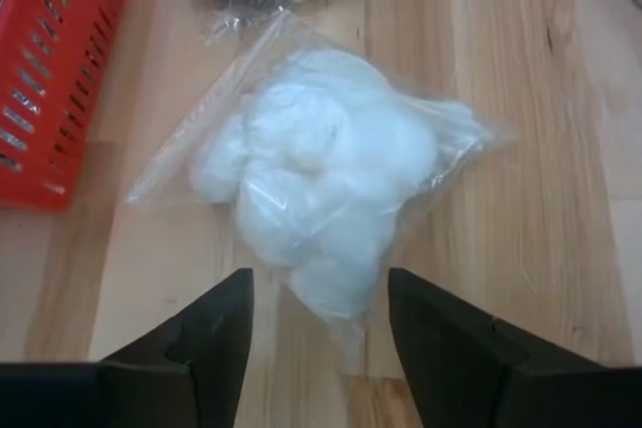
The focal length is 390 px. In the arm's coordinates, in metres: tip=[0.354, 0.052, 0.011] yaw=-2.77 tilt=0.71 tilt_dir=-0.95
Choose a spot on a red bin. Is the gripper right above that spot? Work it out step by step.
Red bin: pixel (21, 108)
Spot straight below the gripper: (327, 284)
Gap right in the picture ≈ -0.094 m
Gap up in the picture ≈ 0.056 m
Picture right, in the arm's axes = (cos(yaw), sin(yaw)) = (cos(-2.77), sin(-2.77)) = (-0.932, -0.363)
Picture up, in the arm's axes = (-sin(yaw), cos(yaw)) = (0.363, -0.932)
Move = gap right × picture right + gap up × picture up = -0.094 × (-0.932, -0.363) + 0.056 × (0.363, -0.932) = (0.108, -0.018) m
Target = tip + move = (0.354, 0.052) + (0.108, -0.018) = (0.462, 0.034) m
Distance to move = √(0.108² + (-0.018)²) = 0.109 m
Lined up (within 0.02 m)? 0.109 ≥ 0.02, so no
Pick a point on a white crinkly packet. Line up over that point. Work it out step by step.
White crinkly packet: pixel (319, 226)
Spot straight below the gripper: (327, 284)
Gap right in the picture ≈ -0.001 m
Gap up in the picture ≈ 0.015 m
Picture right, in the arm's axes = (cos(yaw), sin(yaw)) = (cos(-2.77), sin(-2.77)) = (-0.932, -0.363)
Picture up, in the arm's axes = (-sin(yaw), cos(yaw)) = (0.363, -0.932)
Move = gap right × picture right + gap up × picture up = -0.001 × (-0.932, -0.363) + 0.015 × (0.363, -0.932) = (0.006, -0.014) m
Target = tip + move = (0.354, 0.052) + (0.006, -0.014) = (0.360, 0.038) m
Distance to move = √(0.006² + (-0.014)²) = 0.015 m
Lined up before moving (within 0.02 m)? 0.015 < 0.02, so yes
